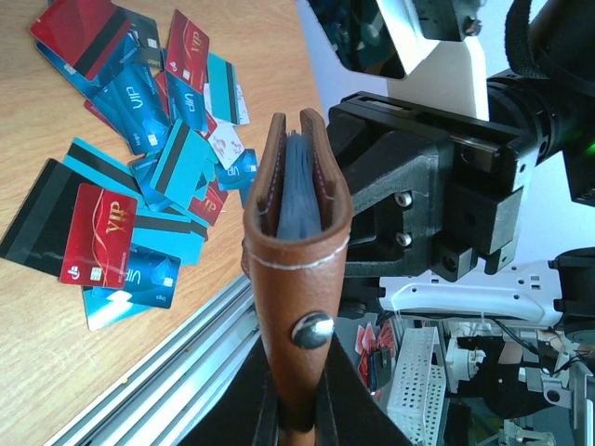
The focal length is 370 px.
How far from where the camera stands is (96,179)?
31.9cm

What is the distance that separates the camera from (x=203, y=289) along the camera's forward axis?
0.415 m

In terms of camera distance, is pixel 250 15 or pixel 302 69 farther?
pixel 302 69

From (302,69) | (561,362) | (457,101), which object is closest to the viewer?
(457,101)

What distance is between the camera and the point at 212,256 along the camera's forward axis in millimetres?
432

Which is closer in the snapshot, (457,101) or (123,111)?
(457,101)

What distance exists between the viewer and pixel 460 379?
1.339 m

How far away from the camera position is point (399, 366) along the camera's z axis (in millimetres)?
903

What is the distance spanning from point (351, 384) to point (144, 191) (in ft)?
1.099

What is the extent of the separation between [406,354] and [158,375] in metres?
0.735

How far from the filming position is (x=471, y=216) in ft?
0.477

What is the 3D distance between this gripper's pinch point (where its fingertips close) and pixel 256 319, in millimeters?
406

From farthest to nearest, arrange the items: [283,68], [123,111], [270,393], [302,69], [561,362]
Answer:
[561,362]
[302,69]
[283,68]
[123,111]
[270,393]

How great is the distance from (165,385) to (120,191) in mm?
195

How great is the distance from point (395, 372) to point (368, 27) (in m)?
0.906

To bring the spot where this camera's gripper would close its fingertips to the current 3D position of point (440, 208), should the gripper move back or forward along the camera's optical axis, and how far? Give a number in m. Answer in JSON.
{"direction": "forward", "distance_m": 0.056}

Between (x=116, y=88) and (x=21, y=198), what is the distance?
0.433 ft

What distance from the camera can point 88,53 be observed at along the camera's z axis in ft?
1.042

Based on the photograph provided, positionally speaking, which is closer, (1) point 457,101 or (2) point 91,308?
(1) point 457,101

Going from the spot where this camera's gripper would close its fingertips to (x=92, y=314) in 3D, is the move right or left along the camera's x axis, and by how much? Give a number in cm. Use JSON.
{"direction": "left", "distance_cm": 17.2}

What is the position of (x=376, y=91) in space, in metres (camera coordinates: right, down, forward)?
(0.153, -0.242, 0.681)

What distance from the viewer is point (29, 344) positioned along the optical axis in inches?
10.54

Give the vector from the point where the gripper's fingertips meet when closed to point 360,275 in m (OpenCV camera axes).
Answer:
(0.028, -0.010, 0.064)

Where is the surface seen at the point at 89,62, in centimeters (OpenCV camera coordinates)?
(-18.1, -13.9, 31.8)

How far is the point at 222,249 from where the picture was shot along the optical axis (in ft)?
1.465

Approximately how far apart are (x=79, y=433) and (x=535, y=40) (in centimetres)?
40.4

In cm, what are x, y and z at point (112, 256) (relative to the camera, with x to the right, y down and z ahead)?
(-16.3, 3.3, 32.2)
